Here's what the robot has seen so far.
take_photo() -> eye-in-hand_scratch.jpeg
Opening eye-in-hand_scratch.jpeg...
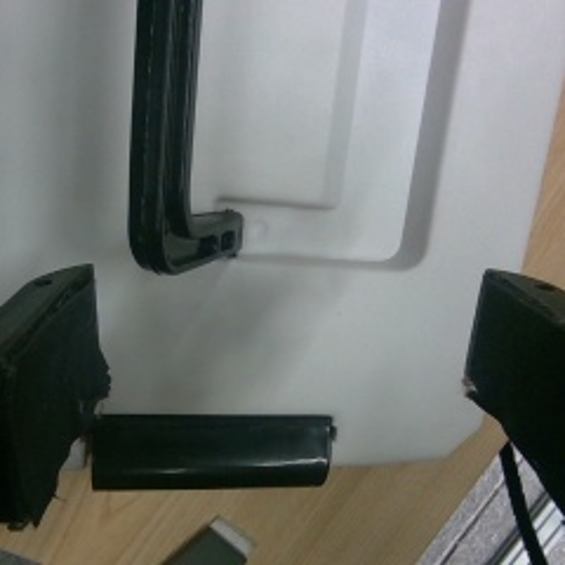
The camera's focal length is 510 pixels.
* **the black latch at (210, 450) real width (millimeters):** 21
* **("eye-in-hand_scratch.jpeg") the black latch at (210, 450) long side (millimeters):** 68
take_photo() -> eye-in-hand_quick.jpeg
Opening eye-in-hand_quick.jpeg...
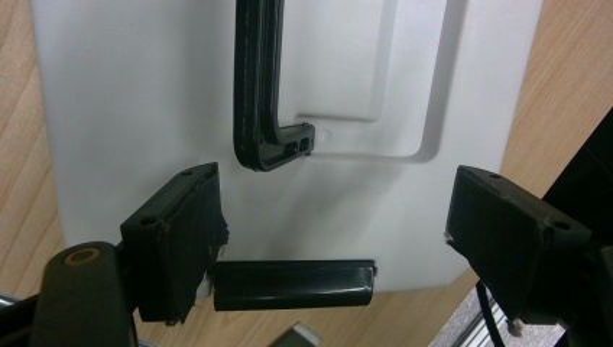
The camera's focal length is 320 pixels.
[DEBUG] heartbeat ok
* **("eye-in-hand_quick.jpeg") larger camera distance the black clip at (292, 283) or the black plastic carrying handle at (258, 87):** black clip
